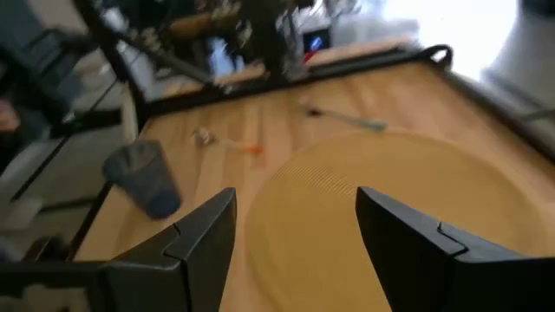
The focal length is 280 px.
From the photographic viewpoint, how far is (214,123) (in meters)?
0.664

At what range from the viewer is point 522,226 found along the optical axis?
1.084 ft

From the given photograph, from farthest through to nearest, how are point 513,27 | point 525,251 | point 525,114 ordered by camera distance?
point 513,27
point 525,114
point 525,251

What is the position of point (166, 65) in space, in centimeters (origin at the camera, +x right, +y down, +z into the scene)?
(-26.0, -21.3, 67.1)

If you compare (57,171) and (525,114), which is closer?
(525,114)

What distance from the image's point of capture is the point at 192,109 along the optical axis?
73.6 cm

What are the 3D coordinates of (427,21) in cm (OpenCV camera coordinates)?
(157.6, -138.2, 289.4)

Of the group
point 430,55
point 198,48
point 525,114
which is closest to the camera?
point 525,114

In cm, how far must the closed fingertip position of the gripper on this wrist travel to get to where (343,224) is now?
29.9

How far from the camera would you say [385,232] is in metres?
0.085

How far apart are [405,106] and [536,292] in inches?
22.77

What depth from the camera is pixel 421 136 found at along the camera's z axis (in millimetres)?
485

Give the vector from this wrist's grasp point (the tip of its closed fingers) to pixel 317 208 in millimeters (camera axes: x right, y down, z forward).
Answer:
(51, 60, 305)

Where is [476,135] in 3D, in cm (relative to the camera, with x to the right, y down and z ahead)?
(33.3, -3.2, 46.4)

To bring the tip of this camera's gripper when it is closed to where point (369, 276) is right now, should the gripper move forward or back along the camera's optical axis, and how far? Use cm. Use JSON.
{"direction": "forward", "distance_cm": 21.7}

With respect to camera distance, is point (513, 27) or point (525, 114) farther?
point (513, 27)

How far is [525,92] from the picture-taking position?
1.804 m

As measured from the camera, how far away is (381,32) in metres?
2.902

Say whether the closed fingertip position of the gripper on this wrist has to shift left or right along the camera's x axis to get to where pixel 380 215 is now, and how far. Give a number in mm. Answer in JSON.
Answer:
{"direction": "right", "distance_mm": 22}

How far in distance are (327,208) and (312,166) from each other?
9.3 centimetres

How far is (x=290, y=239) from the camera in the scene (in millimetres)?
384

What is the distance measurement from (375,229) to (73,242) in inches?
21.01

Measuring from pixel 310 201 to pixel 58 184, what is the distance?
7.613 feet

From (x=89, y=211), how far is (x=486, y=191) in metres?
0.640

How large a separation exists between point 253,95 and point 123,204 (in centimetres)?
39.2

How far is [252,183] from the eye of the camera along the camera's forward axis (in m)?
0.485

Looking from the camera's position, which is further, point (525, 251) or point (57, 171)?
point (57, 171)
